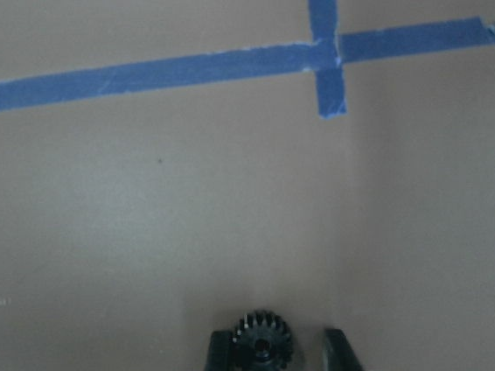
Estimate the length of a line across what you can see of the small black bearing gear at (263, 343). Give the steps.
True size ≈ 2.1 cm
Edge pixels: (234, 346), (291, 341)
Size in the image = √((291 - 234)² + (346 - 341)²) = 57 px
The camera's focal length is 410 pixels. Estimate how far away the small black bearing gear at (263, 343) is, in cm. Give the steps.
Distance = focal length × true size / size in the image = 410 × 2.1 / 57 = 15.1 cm
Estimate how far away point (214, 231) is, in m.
0.15
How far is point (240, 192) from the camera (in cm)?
14.7
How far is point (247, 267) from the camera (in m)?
0.15
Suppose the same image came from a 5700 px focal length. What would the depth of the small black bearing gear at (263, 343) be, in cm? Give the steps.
Distance = focal length × true size / size in the image = 5700 × 2.1 / 57 = 210.0 cm
